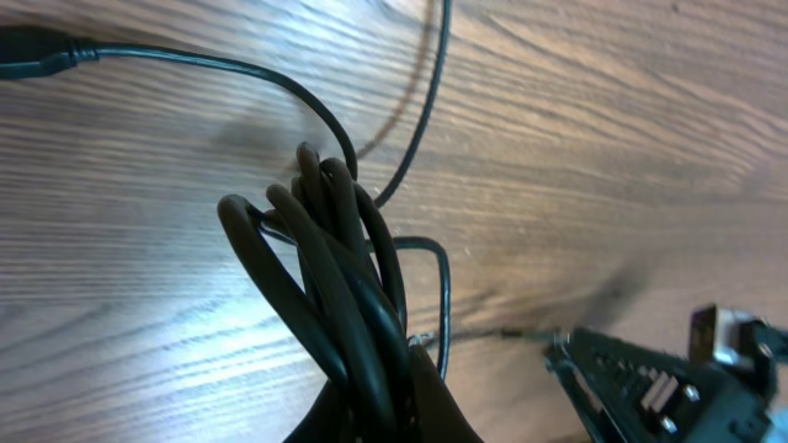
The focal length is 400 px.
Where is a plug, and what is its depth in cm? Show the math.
Pixel: (42, 51)
Edges: (49, 28), (49, 74)
Span in the image = 74 - 28 = 46 px
True span ≈ 1.6 cm
Depth = focal length * true span / span in the image = 400 * 1.6 / 46 = 13.9 cm
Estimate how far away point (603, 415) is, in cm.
30.0
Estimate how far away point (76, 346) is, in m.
0.19
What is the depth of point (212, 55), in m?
0.16
